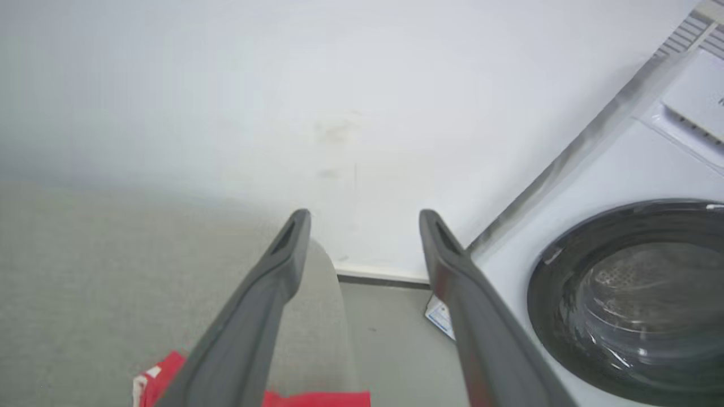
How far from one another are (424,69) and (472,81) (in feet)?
0.315

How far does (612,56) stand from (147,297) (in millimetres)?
804

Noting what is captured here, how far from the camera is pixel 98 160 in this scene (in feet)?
1.517

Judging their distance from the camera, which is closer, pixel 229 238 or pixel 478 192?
pixel 229 238

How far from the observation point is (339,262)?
73.0 cm

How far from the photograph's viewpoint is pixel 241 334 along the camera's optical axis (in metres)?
0.062

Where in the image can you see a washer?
(634, 305)

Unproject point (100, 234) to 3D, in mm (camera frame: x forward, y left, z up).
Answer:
(310, 299, -39)

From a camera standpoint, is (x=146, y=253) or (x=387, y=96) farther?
(x=387, y=96)

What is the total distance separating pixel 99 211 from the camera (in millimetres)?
334

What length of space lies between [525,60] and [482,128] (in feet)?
0.441

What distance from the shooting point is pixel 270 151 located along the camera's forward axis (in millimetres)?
513

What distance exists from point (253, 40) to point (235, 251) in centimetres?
30.6

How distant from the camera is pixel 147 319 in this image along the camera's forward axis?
263 mm

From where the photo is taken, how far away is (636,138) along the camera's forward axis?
16.78 inches

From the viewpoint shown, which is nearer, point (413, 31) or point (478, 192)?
point (413, 31)

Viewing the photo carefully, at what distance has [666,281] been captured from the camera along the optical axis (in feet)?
1.605

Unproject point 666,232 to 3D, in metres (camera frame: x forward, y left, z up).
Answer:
(0.454, -0.534, -0.055)
